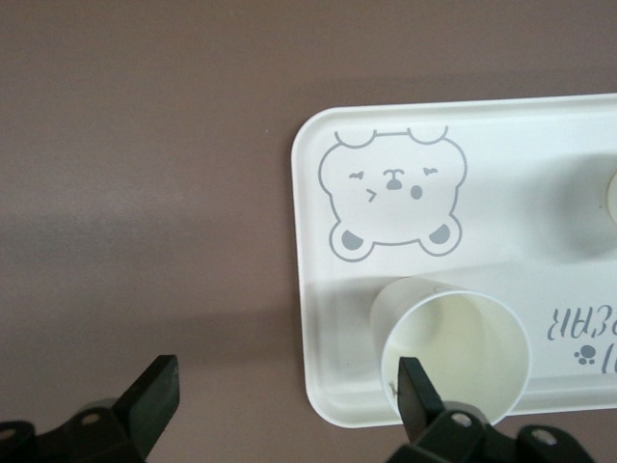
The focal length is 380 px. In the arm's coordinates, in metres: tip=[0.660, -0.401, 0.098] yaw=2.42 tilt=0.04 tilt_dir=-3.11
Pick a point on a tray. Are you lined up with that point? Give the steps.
Tray: pixel (494, 209)
Spot straight below the gripper: (292, 314)
Offset right in the picture ≈ 0.144 m
Offset up in the picture ≈ 0.072 m
Picture right, in the arm's axes = (cos(yaw), sin(yaw)) = (cos(2.42), sin(2.42)) = (-0.751, 0.661)
Picture up, in the arm's axes = (-sin(yaw), cos(yaw)) = (-0.661, -0.751)
Move = offset right * picture right + offset up * picture up = 0.144 * (-0.751, 0.661) + 0.072 * (-0.661, -0.751) = (-0.156, 0.041) m
New position = tip + move = (0.660, -0.401) + (-0.156, 0.041) = (0.504, -0.360) m
Distance to move = sqrt((-0.156)^2 + 0.041^2) = 0.161 m
Lined up (within 0.02 m)? 0.161 >= 0.02, so no
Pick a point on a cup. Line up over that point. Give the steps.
Cup: pixel (468, 340)
Spot straight below the gripper: (292, 314)
Offset right in the picture ≈ 0.116 m
Offset up in the picture ≈ -0.014 m
Picture right, in the arm's axes = (cos(yaw), sin(yaw)) = (cos(2.42), sin(2.42)) = (-0.751, 0.661)
Picture up, in the arm's axes = (-sin(yaw), cos(yaw)) = (-0.661, -0.751)
Move = offset right * picture right + offset up * picture up = 0.116 * (-0.751, 0.661) + (-0.014) * (-0.661, -0.751) = (-0.078, 0.087) m
New position = tip + move = (0.660, -0.401) + (-0.078, 0.087) = (0.582, -0.314) m
Distance to move = sqrt((-0.078)^2 + 0.087^2) = 0.117 m
Already lined up (within 0.02 m)? 0.117 >= 0.02, so no
